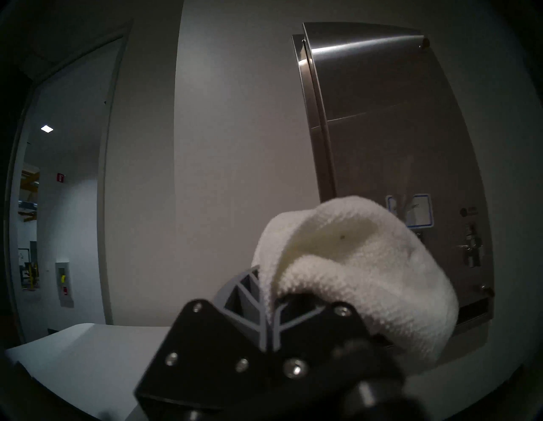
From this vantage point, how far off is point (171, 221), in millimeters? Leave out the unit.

672

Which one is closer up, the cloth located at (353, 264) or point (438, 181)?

cloth located at (353, 264)

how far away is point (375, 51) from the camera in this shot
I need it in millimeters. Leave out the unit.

359

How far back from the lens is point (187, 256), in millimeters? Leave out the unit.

375

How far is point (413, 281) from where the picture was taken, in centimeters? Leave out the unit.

8.0

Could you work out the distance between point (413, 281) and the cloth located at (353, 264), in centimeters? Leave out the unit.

2.7

